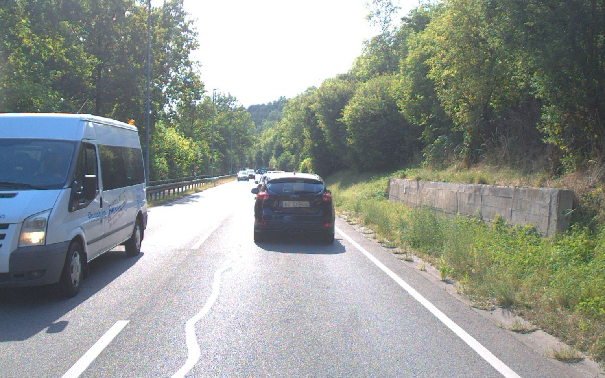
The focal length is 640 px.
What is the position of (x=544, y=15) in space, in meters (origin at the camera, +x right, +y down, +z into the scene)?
(4.52, -3.10, 11.92)

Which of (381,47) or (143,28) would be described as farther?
(381,47)

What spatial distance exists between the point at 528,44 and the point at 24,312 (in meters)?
11.1

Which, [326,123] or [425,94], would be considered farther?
[326,123]

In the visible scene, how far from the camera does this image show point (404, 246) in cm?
1308

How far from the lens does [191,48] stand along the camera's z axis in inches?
1856

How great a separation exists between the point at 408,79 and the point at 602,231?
88.4ft

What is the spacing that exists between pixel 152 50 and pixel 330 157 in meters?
23.5

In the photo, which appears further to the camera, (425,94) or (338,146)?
(338,146)

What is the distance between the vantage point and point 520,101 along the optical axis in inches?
715

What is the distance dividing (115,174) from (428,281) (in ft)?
17.9

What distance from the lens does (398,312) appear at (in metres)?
6.94

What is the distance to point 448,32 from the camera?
21.7 meters

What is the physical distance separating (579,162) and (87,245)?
1029cm

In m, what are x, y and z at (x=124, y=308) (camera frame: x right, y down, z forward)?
(-1.95, 1.24, 6.94)

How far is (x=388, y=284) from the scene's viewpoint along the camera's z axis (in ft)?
28.3

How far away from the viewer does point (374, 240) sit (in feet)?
48.0

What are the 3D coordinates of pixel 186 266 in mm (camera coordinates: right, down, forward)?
(-1835, 1166, 10052)

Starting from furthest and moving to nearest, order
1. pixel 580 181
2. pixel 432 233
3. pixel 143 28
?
pixel 143 28 > pixel 432 233 > pixel 580 181

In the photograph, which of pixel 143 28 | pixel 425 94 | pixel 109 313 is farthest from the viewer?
pixel 143 28

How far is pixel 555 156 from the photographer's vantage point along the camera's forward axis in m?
15.4

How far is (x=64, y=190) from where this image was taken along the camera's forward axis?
958cm

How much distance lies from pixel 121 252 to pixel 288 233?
14.5 feet
